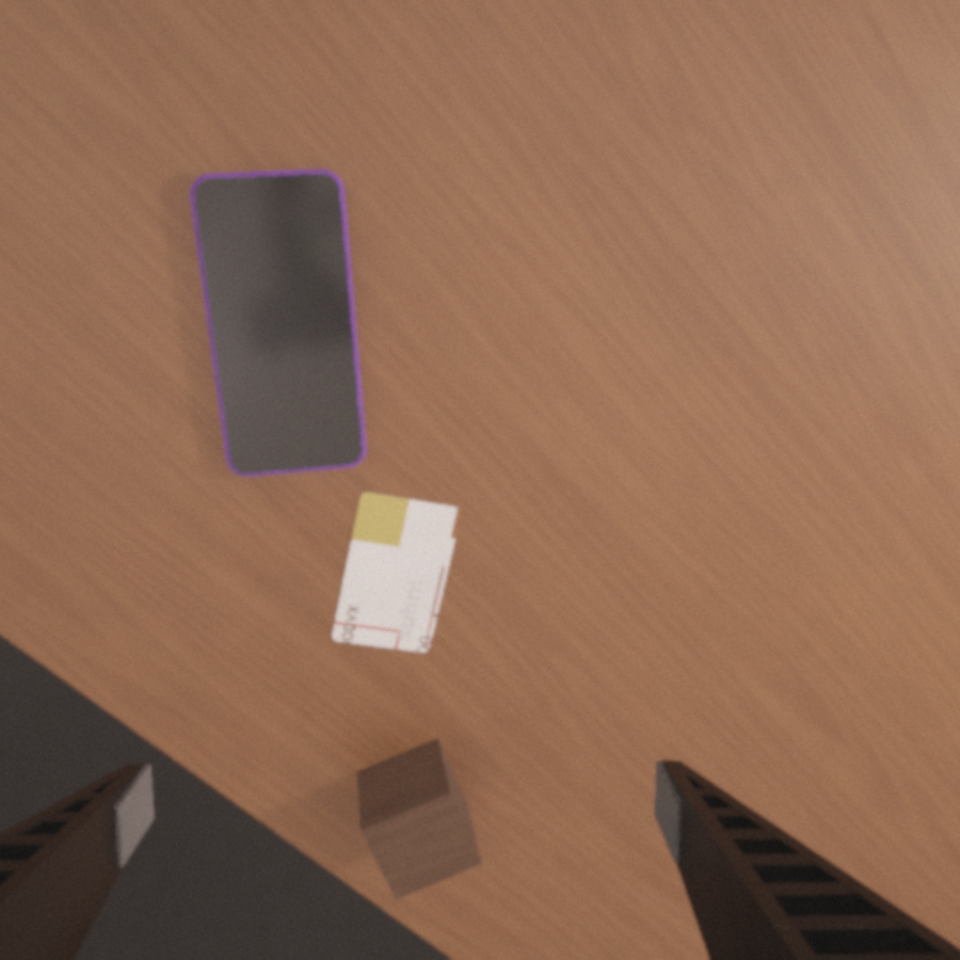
Input: To line the tool tip up with the block, do you move up or down in the image?
Output: down
Input: To line the tool tip up with pixel (296, 43), do you move up or down in the image?
Output: up
Input: To line the tool tip up with the phone, do you move up or down in the image?
Output: up
Input: To line the tool tip up with pixel (470, 886), do you move up or down in the image?
Output: down
Input: Is the phone leftwards compared to the claw? Answer yes or no.
Output: Yes
Input: gripper has to go right for the card? Answer yes or no.
Output: No
Input: depth from camera for the card
[m] Roughly is fine.
Output: 0.46
